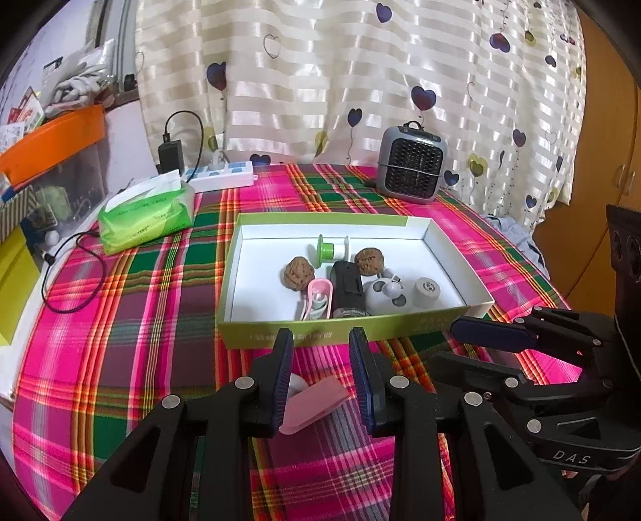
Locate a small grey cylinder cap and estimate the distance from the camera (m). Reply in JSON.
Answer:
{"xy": [426, 292], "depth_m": 0.213}

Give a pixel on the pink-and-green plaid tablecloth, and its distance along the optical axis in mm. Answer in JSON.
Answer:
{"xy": [132, 320], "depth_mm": 177}

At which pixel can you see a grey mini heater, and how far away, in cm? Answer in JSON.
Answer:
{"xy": [412, 164], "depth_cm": 36.5}

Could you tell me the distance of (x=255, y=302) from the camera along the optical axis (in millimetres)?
210

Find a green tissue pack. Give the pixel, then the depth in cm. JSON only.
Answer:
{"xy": [146, 214], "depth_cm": 24.9}

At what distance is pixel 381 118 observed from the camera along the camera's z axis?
1.526ft

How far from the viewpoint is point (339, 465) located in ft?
0.388

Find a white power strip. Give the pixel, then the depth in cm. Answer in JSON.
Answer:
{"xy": [223, 176], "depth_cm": 37.6}

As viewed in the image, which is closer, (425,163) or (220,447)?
(220,447)

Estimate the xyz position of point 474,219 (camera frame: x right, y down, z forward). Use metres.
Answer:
(0.307, -0.104, 0.413)

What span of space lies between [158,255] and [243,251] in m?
0.107

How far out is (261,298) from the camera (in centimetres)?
21.4

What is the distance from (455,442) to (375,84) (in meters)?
0.565

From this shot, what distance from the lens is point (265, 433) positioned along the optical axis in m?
0.066

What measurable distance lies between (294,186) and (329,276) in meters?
0.235

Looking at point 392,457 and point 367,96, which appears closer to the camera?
point 392,457

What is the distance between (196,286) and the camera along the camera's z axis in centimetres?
21.7

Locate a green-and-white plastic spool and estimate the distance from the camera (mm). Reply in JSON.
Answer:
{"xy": [327, 249], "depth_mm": 238}

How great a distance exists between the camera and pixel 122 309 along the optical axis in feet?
0.601

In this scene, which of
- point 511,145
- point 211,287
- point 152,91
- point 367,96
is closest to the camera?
point 211,287

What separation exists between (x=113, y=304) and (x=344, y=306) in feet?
0.755

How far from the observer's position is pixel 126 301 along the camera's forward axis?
0.626 feet

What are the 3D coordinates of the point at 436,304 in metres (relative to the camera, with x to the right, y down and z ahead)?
(0.118, 0.033, 0.229)
